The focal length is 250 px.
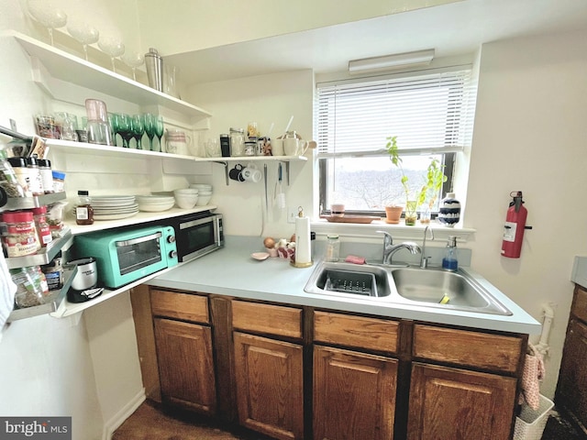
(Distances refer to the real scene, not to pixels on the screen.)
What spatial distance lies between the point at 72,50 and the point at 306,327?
1.76 metres

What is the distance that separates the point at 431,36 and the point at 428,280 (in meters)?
1.35

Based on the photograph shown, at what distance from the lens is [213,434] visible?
1438mm

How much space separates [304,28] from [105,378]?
7.18 ft

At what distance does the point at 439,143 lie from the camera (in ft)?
5.35

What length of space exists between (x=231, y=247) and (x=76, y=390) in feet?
3.69

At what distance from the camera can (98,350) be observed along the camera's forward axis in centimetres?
139

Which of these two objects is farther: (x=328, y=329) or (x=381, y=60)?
(x=381, y=60)

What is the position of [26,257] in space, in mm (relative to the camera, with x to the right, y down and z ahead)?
(-782, 109, 723)

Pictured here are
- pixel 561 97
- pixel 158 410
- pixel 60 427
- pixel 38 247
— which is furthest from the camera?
pixel 158 410

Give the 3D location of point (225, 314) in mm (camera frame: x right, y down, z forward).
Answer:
(-360, 501, 1303)

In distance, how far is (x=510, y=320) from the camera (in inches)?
37.4

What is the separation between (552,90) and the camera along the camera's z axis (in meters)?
1.31

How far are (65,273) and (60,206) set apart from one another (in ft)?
0.87

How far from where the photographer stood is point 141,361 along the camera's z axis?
158cm

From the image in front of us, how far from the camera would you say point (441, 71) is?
155 cm

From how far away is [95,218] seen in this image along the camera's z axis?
118cm

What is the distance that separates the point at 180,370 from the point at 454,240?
178 centimetres

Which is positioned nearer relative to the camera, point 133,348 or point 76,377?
point 76,377

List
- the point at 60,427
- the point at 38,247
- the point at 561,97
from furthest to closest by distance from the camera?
the point at 561,97, the point at 60,427, the point at 38,247

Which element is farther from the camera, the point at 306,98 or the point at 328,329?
the point at 306,98

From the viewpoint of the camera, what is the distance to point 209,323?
1.34 m

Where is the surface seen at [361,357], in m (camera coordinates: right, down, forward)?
(0.31, 0.63, 1.12)
